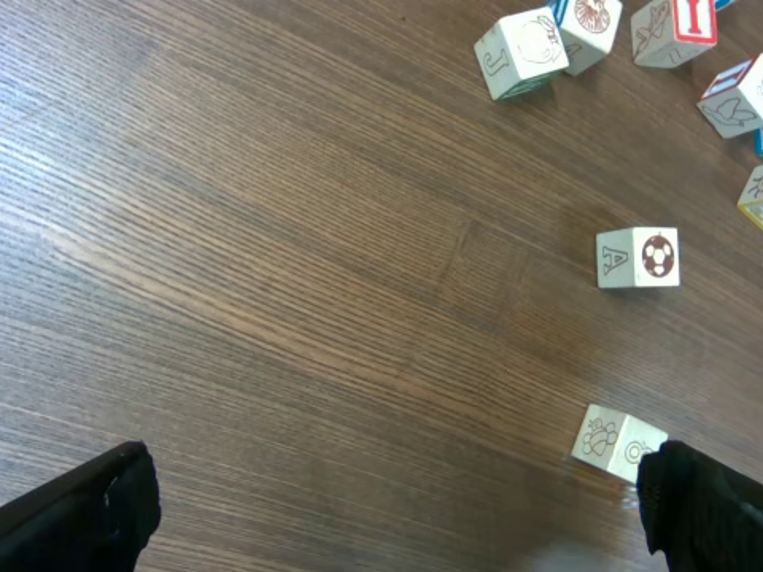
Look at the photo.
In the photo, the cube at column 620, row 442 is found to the right of the gripper.
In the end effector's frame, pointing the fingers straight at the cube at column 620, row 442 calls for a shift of 10.6 centimeters to the right and 10.7 centimeters down.
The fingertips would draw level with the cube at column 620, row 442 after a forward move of 12.2 centimeters.
